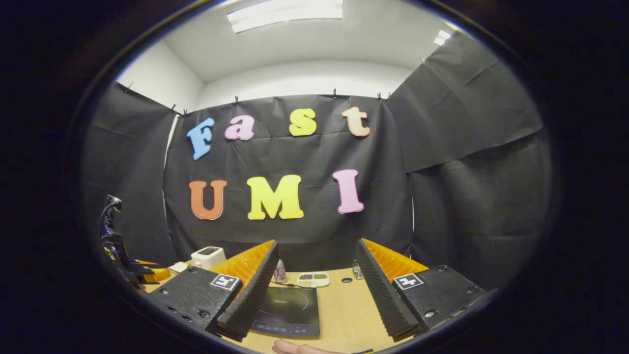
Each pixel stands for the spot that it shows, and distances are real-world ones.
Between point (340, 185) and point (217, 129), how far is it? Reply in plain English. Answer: A straight line from point (217, 129) to point (340, 185) would be 43 in long.
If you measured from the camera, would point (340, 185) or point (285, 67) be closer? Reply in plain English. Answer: Between point (340, 185) and point (285, 67), the one more in the foreground is point (340, 185).
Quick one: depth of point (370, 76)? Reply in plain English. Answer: The camera is separated from point (370, 76) by 78 in.
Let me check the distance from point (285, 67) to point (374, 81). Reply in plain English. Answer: From point (285, 67) to point (374, 81) it is 62 in.
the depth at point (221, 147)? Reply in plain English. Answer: Along the camera's viewing axis, point (221, 147) is 40 in out.
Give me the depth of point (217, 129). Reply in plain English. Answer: The camera sees point (217, 129) at a depth of 42 in.
